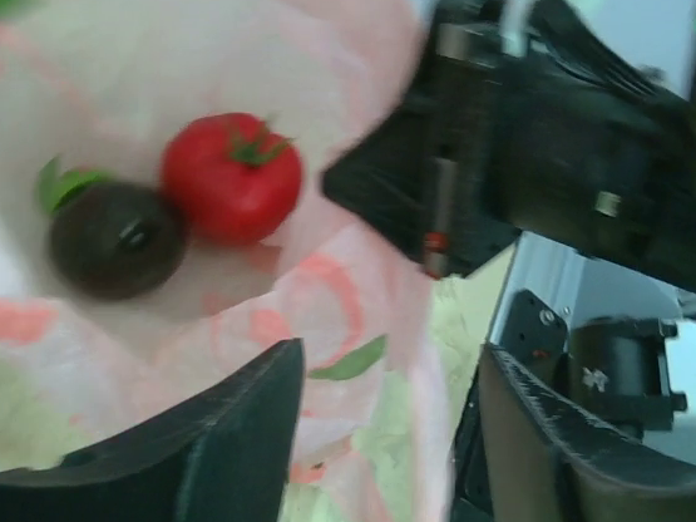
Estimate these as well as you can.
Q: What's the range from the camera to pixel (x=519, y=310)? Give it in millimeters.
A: Roughly 495 millimeters from the viewpoint.
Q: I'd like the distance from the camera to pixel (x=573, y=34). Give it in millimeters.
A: It's about 170 millimeters away.
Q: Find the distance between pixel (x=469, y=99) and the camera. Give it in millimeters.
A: 167 millimeters.
